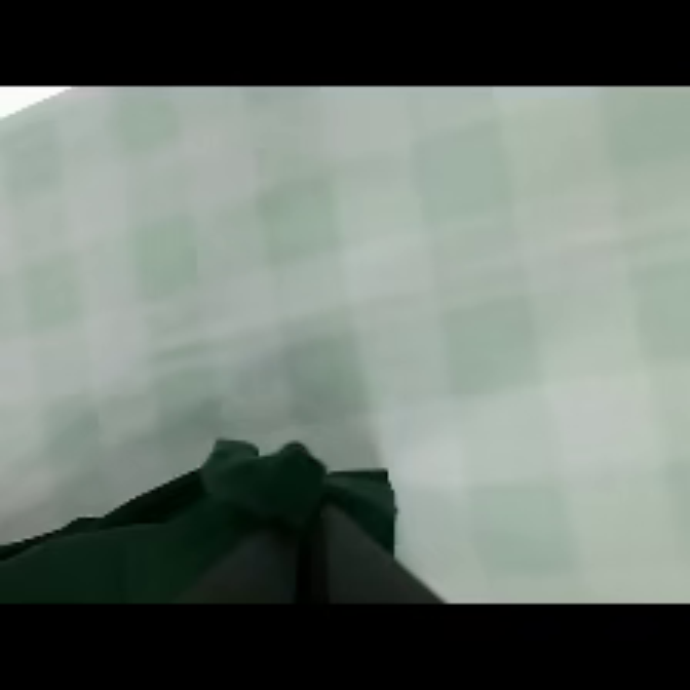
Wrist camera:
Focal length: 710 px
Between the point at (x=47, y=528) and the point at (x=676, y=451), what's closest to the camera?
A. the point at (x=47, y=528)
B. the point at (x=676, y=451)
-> B.
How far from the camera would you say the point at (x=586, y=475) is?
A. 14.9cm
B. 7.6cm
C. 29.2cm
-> C.
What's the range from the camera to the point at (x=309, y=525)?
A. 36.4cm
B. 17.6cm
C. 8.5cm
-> B.
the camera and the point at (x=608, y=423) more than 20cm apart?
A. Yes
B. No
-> A.
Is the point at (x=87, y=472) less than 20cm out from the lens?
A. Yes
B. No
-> B.
